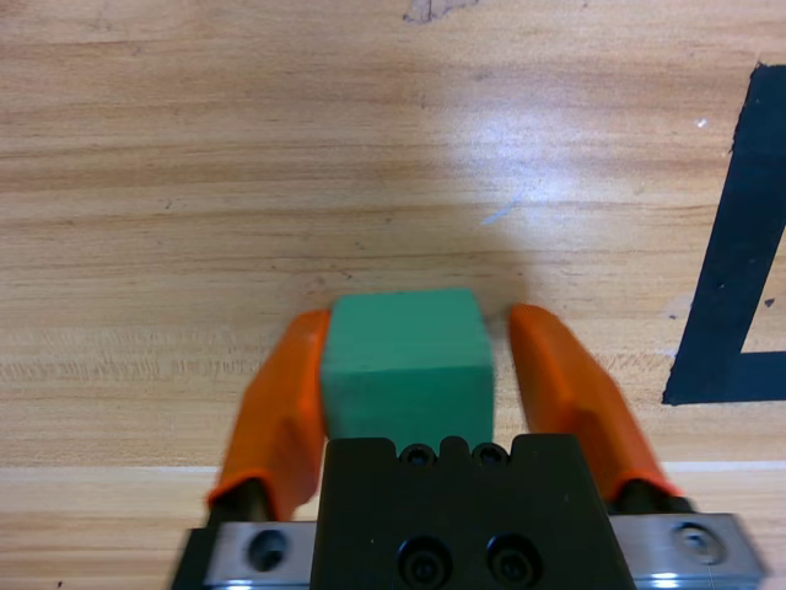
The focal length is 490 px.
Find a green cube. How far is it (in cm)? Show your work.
Position in the image: (405, 370)
Opposite edges: (321, 377), (493, 366)
Size in the image = sqrt((493 - 321)^2 + (377 - 366)^2) = 172 px
True size ≈ 3.9 cm
Depth = focal length * true size / size in the image = 490 * 3.9 / 172 = 11.1 cm
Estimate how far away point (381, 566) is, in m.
0.061
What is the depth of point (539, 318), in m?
0.128
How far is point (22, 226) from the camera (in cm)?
13.8
